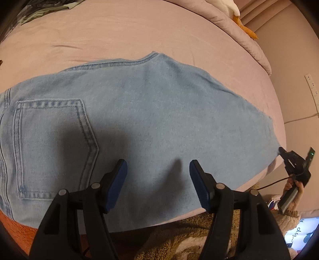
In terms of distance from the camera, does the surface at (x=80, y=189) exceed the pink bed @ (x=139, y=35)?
No
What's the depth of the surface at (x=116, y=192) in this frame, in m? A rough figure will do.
Estimated at 0.08 m.
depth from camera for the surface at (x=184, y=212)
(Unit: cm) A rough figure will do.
13 cm from the camera.
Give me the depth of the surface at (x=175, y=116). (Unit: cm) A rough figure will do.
Depth: 16 cm.
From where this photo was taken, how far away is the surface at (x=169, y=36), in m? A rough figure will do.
That's 0.20 m.
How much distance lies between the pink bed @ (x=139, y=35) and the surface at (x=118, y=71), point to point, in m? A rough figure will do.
roughly 0.11 m
